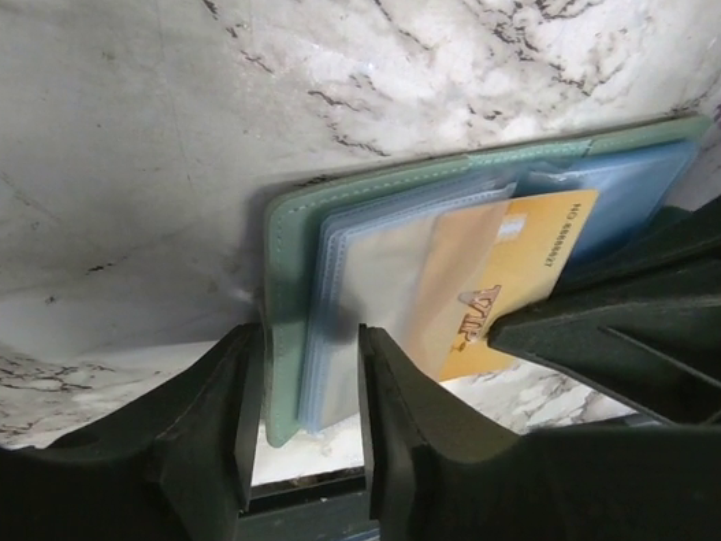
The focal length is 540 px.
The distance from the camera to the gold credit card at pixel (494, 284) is 17.3 centimetres.
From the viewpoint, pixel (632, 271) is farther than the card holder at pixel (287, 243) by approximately 5.0 centimetres.
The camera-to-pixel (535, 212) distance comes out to 15.5 centimetres.
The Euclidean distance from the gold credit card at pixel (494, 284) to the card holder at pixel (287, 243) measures 7.5 centimetres.
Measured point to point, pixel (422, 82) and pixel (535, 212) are 5.5 centimetres apart.
